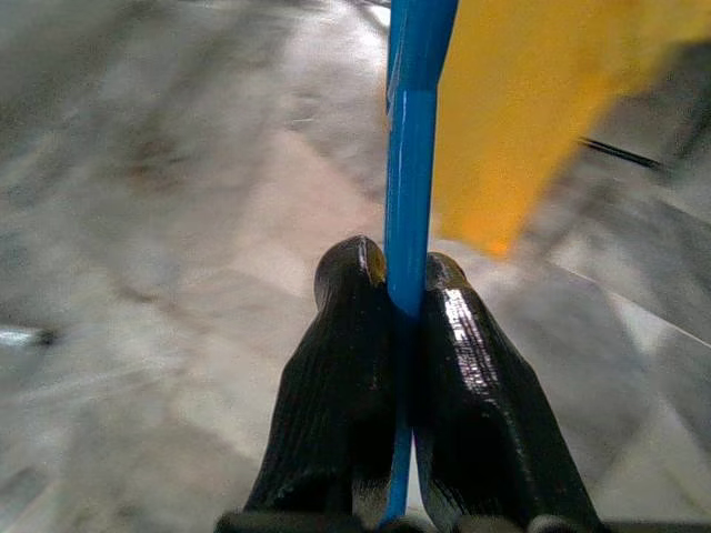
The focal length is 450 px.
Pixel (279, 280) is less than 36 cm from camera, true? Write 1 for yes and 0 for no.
0

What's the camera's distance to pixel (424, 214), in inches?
3 in

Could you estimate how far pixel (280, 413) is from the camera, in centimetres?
6 cm

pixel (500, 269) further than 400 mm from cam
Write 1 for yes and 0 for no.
1

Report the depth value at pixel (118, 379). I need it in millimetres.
789 mm

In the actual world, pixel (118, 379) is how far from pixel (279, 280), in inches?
13 in

